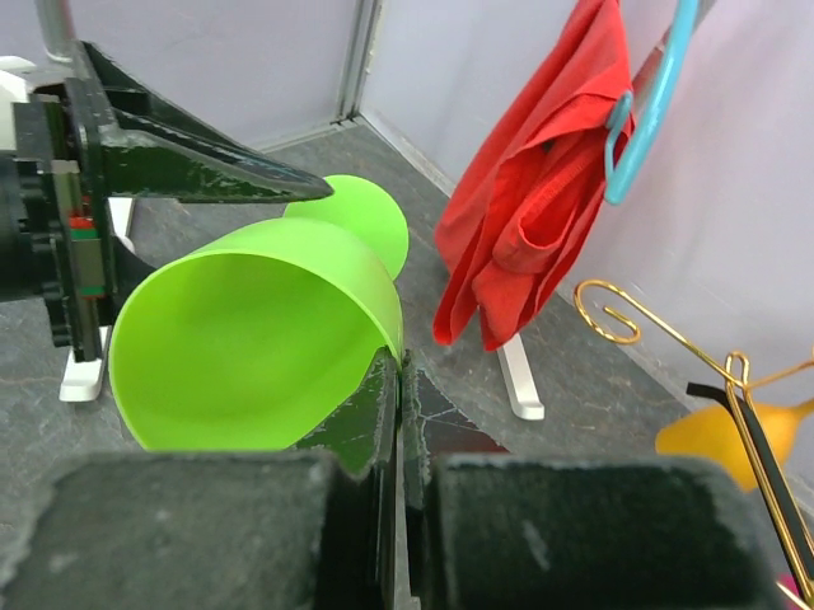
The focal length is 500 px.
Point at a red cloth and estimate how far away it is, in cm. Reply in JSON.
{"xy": [522, 210], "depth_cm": 38.6}
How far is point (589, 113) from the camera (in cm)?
31.9
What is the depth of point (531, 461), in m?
0.035
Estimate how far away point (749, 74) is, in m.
0.483
